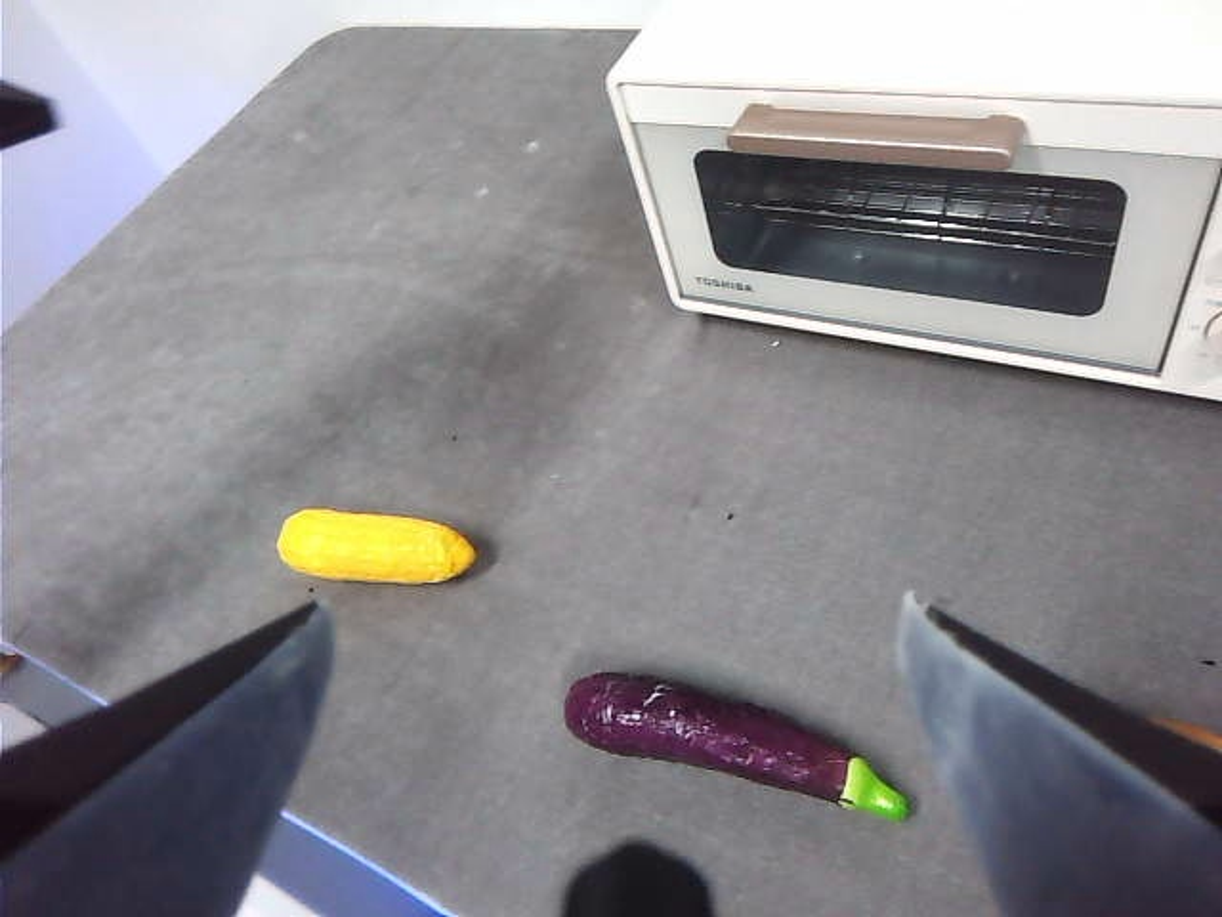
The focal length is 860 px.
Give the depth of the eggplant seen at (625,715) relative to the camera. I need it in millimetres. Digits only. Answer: 420
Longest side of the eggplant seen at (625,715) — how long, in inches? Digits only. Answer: 6.0
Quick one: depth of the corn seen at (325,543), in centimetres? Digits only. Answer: 53.2
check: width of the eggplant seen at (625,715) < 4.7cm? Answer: yes
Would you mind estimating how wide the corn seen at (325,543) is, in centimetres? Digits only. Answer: 4.1
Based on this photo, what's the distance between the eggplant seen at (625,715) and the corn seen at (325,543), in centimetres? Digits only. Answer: 22.8
